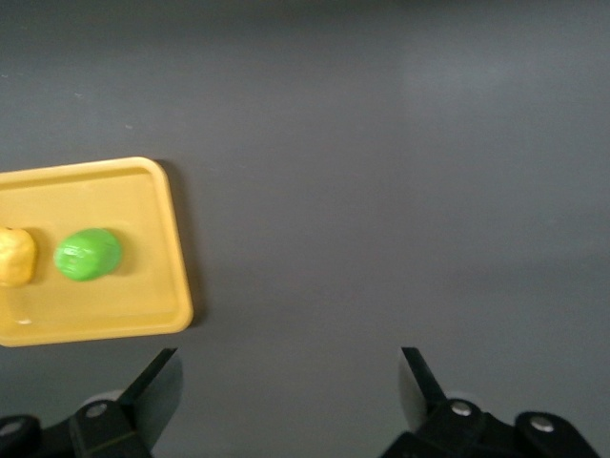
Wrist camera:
> tray visible?
Yep.
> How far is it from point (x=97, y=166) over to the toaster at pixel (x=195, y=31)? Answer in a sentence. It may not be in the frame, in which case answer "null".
null
